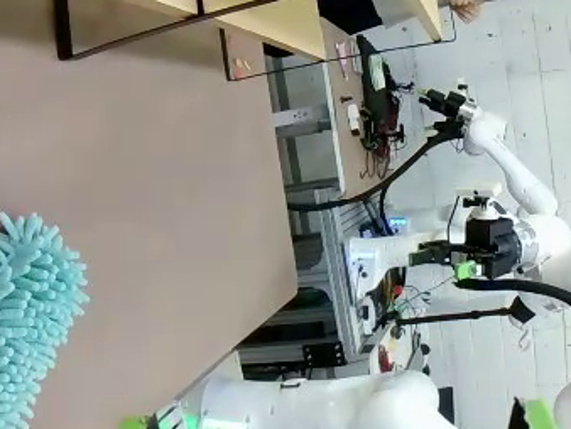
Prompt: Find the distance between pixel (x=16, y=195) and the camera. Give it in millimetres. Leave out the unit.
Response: 505

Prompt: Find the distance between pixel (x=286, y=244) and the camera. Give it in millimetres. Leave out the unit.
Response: 1125

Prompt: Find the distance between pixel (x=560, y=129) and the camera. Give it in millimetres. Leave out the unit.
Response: 3316

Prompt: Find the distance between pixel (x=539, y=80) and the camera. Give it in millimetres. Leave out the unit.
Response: 3318

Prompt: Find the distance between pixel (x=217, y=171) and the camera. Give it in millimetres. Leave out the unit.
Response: 896

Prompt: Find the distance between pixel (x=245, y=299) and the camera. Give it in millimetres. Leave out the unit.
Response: 929

